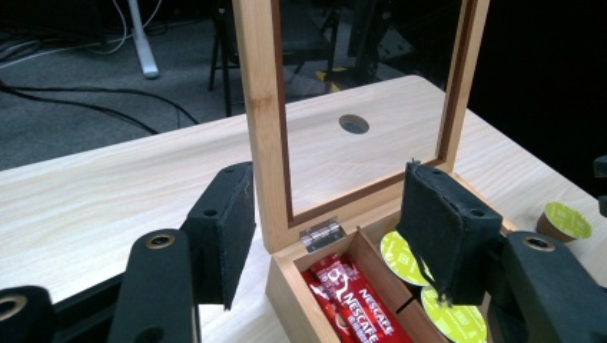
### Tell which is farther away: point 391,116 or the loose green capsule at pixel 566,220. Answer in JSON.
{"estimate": "loose green capsule at pixel 566,220"}

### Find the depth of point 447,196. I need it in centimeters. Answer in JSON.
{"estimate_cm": 8.2}

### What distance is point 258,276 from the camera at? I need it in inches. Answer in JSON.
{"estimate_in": 12.0}

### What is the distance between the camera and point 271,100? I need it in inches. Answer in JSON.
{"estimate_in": 7.5}

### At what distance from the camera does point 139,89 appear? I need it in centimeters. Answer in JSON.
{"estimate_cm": 148.6}

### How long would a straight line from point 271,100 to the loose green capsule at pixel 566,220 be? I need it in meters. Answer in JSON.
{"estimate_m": 0.400}

